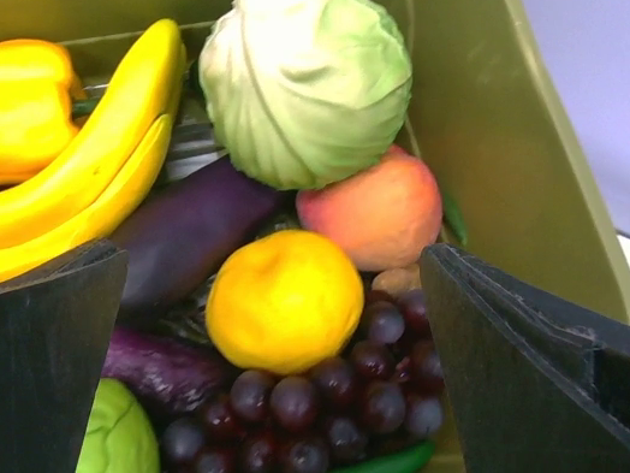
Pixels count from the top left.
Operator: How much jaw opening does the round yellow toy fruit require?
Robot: In reality, the round yellow toy fruit is 7.5 cm wide.
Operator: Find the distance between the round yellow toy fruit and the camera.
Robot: The distance between the lens and the round yellow toy fruit is 22.8 cm.
